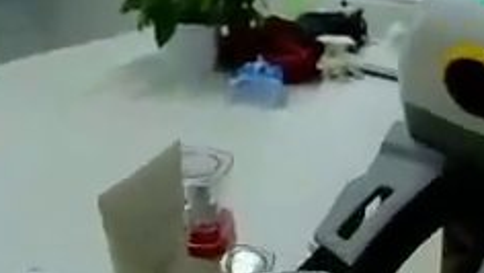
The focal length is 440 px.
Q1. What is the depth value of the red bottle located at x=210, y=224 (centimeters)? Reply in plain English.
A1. That's 23.0cm.

